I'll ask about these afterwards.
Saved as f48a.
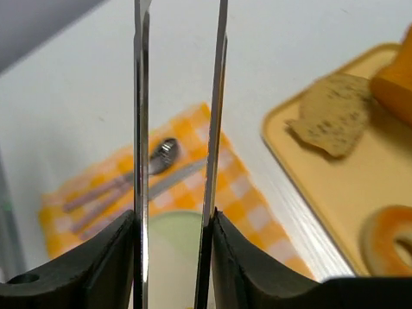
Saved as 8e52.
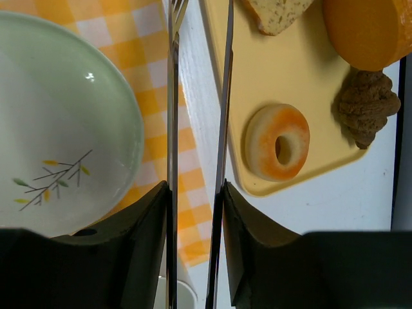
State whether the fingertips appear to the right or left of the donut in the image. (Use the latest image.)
Left.
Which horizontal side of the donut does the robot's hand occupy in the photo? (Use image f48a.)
Left.
